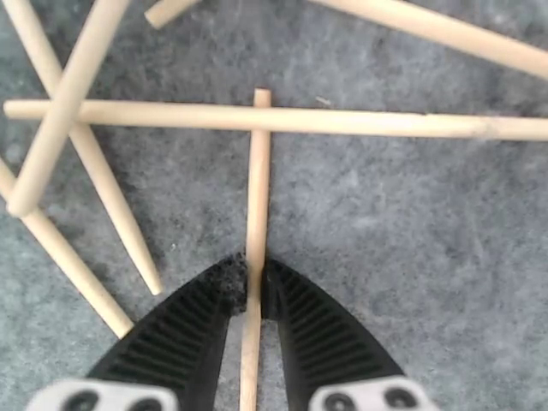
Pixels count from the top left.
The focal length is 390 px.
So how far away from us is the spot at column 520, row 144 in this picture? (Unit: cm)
11.4 centimetres.
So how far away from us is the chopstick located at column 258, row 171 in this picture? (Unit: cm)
11.4 centimetres.
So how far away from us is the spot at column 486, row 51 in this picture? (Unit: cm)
10.5 centimetres.
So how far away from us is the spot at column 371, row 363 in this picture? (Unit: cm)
8.6 centimetres.
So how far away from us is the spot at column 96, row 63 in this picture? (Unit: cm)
9.7 centimetres.
